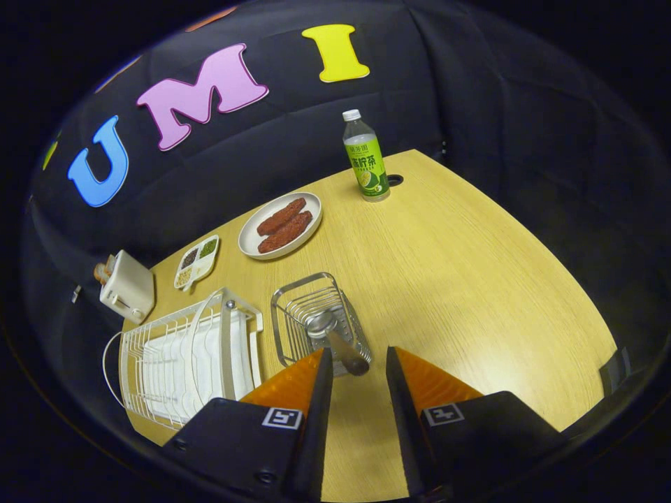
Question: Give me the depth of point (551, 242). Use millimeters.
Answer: Somewhere near 450 mm.

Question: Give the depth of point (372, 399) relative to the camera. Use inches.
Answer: I'd estimate 7.5 in.

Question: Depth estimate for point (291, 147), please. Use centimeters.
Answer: The depth is 59.3 cm.

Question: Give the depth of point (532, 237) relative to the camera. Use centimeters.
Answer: Its depth is about 24.6 cm.

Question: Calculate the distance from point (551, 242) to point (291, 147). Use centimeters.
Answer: About 83.3 cm.

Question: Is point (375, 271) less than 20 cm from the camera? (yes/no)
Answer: No.

